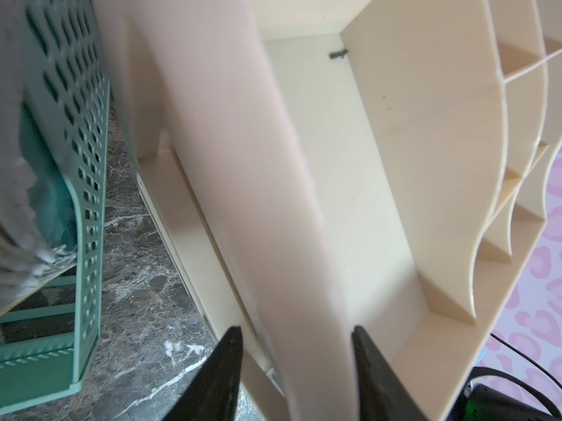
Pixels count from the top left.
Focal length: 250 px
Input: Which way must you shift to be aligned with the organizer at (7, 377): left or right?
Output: Left for the organizer at (7, 377).
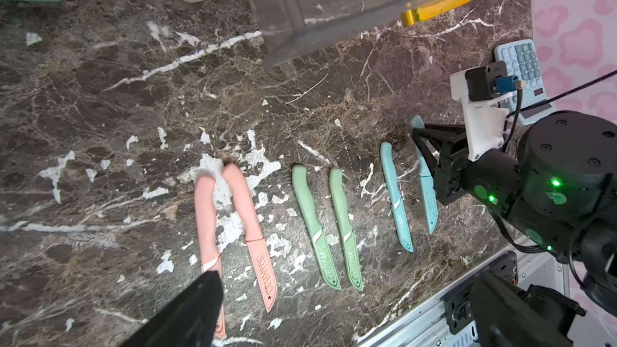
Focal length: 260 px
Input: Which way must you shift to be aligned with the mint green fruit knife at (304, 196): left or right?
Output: Left for the mint green fruit knife at (304, 196).
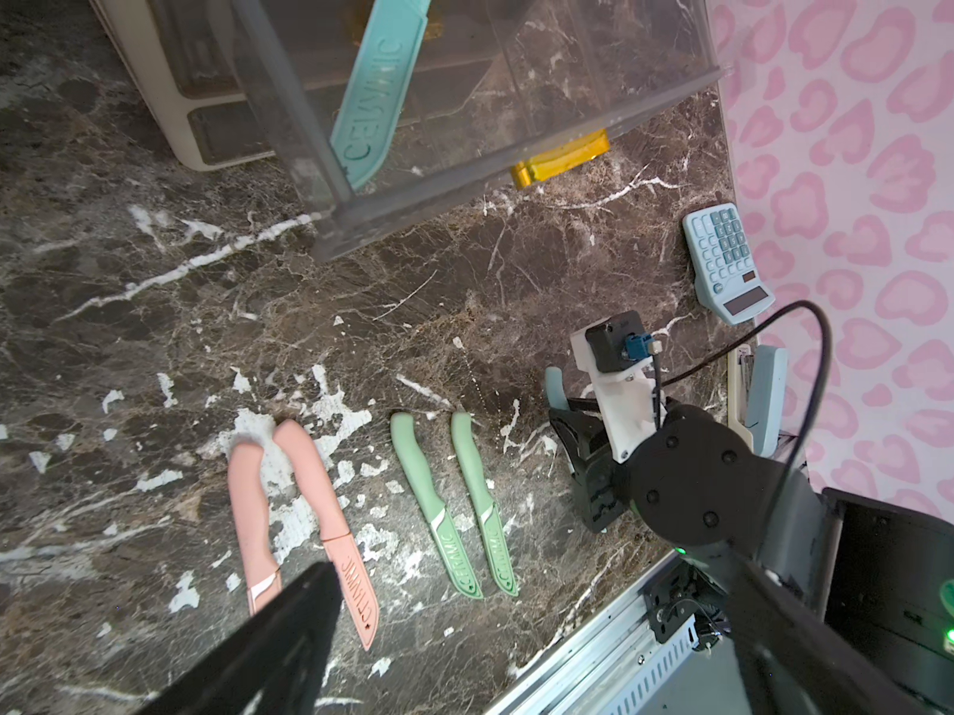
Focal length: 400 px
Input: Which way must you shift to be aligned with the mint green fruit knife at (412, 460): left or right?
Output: Left for the mint green fruit knife at (412, 460).
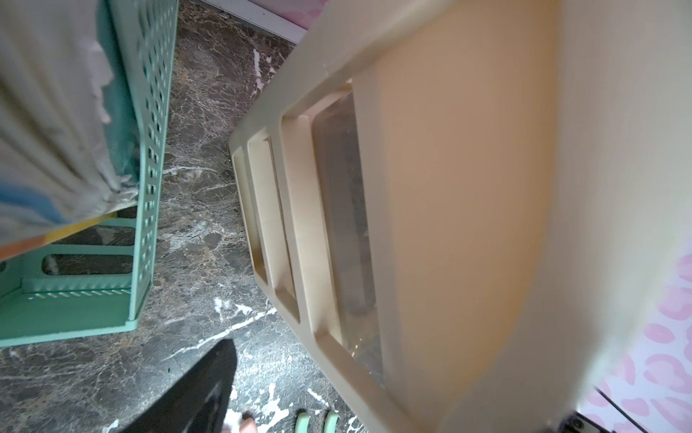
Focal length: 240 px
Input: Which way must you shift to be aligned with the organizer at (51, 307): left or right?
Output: Left for the organizer at (51, 307).
